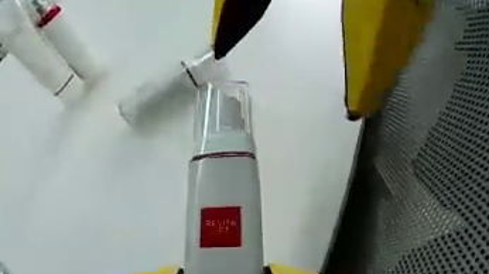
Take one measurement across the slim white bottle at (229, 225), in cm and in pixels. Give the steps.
Actual span ≈ 2.6 cm
Endpoints: (187, 225), (260, 225)
Span in pixels = 260 - 187 = 73 px
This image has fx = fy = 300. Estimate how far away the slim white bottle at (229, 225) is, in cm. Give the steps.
Distance = focal length · actual span / span in pixels = 300 · 2.6 / 73 = 10.7 cm
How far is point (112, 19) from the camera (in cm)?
57.1
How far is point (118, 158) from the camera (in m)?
0.293
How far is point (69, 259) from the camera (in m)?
0.236
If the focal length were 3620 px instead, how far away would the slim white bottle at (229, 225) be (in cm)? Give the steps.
Distance = focal length · actual span / span in pixels = 3620 · 2.6 / 73 = 128.9 cm
